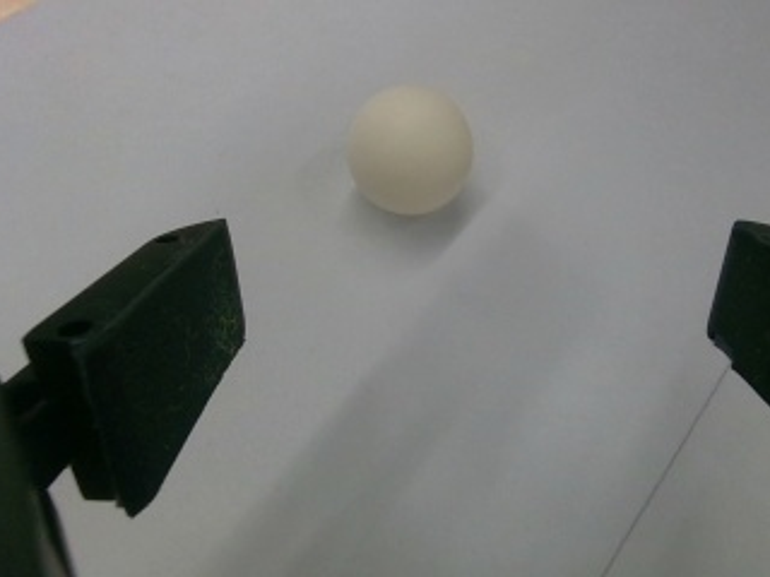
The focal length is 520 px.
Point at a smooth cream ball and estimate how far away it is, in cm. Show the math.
Pixel: (410, 145)
Edge pixels: (410, 87), (410, 215)
Size in the image = 215 - 87 = 128 px
Actual size ≈ 3.7 cm
Distance from the camera = focal length * actual size / size in the image = 520 * 3.7 / 128 = 15.0 cm
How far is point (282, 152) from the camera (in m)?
0.189
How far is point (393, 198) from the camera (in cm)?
15.8
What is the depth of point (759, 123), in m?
0.205
